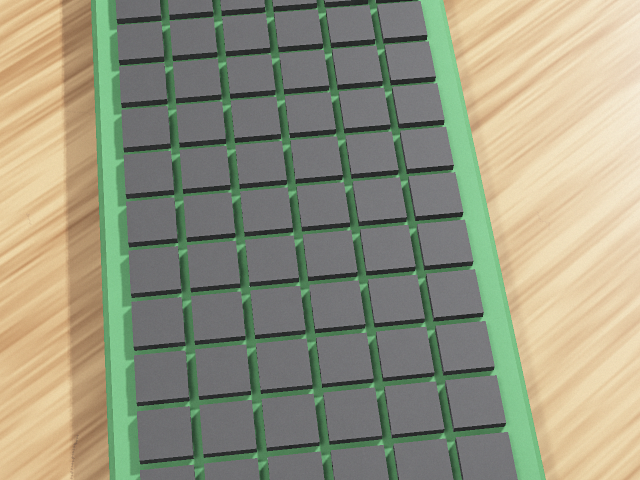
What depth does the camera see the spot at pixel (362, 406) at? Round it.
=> Around 41 centimetres
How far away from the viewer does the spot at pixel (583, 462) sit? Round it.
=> Around 42 centimetres
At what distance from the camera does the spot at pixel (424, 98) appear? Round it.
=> Around 47 centimetres
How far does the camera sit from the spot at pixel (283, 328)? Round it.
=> Around 42 centimetres
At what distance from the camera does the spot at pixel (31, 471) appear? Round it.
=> Around 42 centimetres
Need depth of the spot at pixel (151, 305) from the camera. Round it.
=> Around 43 centimetres
